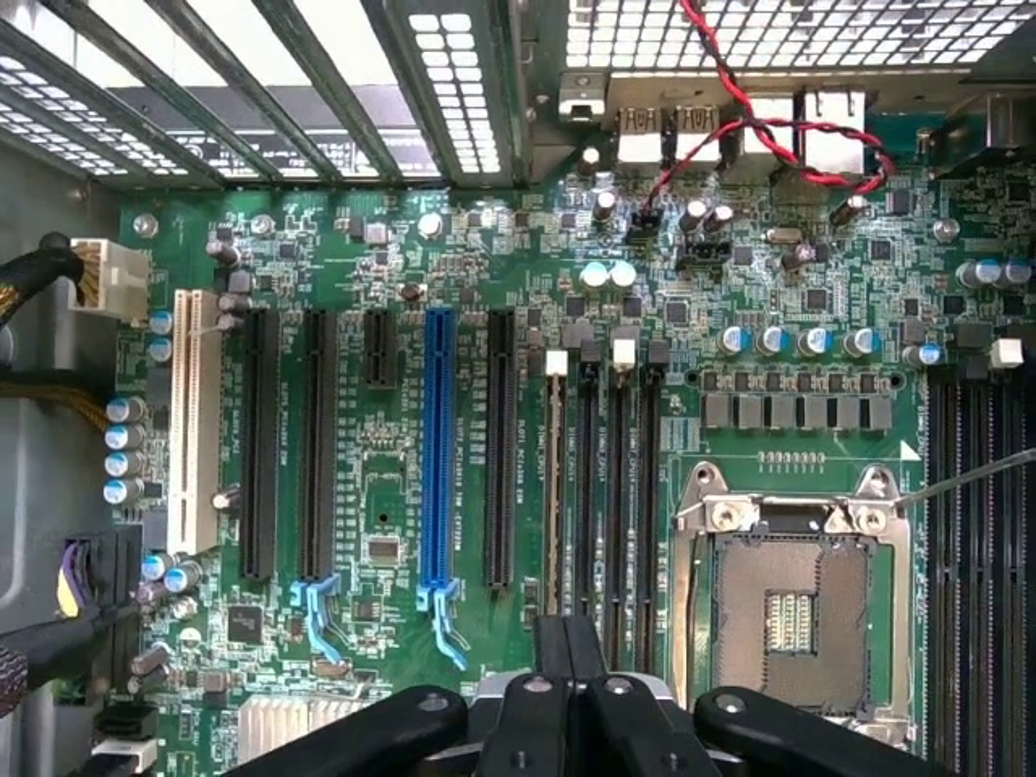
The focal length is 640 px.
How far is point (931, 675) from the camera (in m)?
0.205
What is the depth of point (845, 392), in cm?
21.0
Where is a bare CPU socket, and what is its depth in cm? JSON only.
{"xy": [792, 599], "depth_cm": 20.9}
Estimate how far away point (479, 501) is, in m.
0.216
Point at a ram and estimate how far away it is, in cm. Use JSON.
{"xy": [556, 486], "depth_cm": 20.9}
